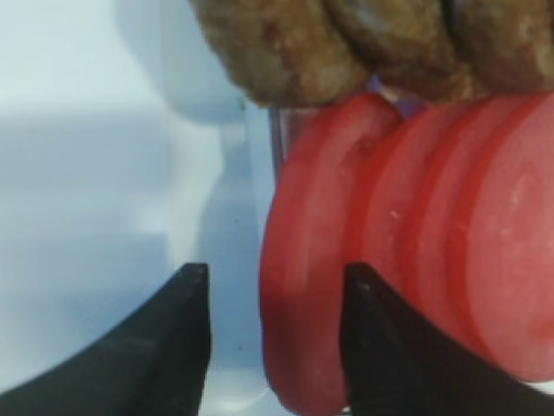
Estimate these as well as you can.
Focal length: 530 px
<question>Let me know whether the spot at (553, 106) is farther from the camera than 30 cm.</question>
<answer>Nope.</answer>
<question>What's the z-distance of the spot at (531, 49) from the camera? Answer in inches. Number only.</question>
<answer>4.1</answer>
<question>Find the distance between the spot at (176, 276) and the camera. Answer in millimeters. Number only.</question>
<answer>109</answer>
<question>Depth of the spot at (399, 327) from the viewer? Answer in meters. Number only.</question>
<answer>0.088</answer>
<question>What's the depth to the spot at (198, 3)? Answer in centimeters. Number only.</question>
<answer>8.5</answer>
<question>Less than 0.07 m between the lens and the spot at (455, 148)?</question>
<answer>Nope.</answer>
